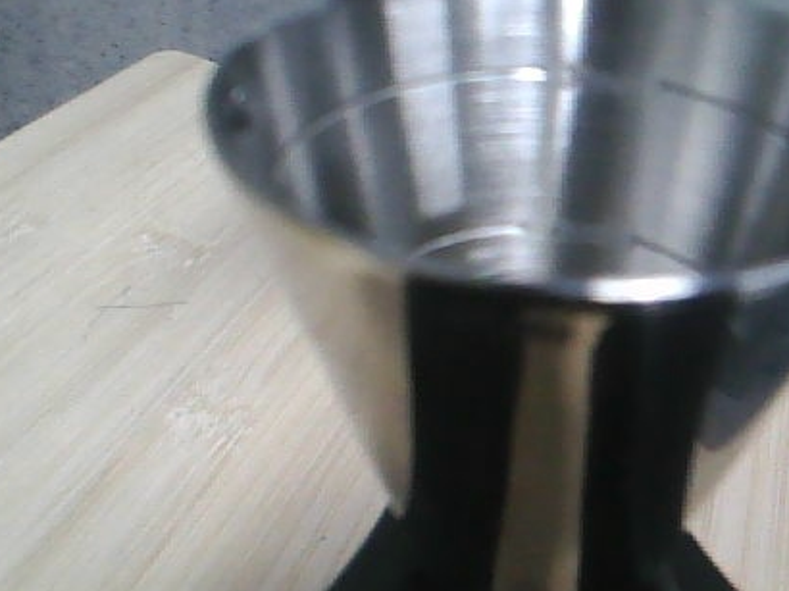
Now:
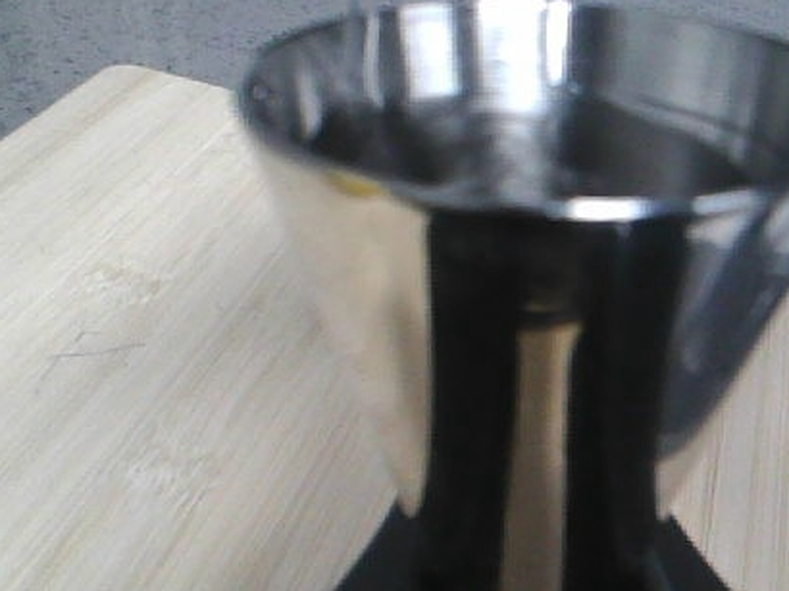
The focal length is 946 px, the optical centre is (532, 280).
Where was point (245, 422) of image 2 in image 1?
[279, 379]
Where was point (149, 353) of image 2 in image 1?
[190, 310]
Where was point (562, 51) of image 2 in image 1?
moved
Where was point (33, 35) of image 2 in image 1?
[82, 20]
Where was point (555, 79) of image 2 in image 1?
moved
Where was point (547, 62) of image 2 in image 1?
moved
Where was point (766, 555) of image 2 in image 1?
[765, 536]
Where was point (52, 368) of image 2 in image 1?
[100, 316]
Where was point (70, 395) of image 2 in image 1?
[116, 342]
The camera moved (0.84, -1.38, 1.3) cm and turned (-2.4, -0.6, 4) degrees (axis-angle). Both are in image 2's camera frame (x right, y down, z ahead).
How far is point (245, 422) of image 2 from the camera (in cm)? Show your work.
In image 1: (279, 379)
Lens distortion: small
With the camera's turn undone = (279, 379) rotated by (2.4, 0.6, -4) degrees = (297, 356)
Parallax in y = 356 - 422 = -66 px
Pixels from centre = 356 - 280 = 76 px
Depth = (focal length * move down - pixels from centre * move ahead) / parallax = (946 * (-1.38) - 76 * 1.3) / (-66) = (-1305.48 - 98.8) / (-66) = -1404.28 / (-66) = 21.3 cm
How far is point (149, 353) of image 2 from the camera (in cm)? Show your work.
In image 1: (190, 310)
Lens distortion: small
With the camera's turn undone = (190, 310) rotated by (2.4, 0.6, -4) degrees = (203, 294)
Parallax in y = 294 - 353 = -59 px
Pixels from centre = 294 - 280 = 14 px
Depth = (focal length * move down - pixels from centre * move ahead) / parallax = (946 * (-1.38) - 14 * 1.3) / (-59) = (-1305.48 - 18.2) / (-59) = -1323.68 / (-59) = 22.4 cm
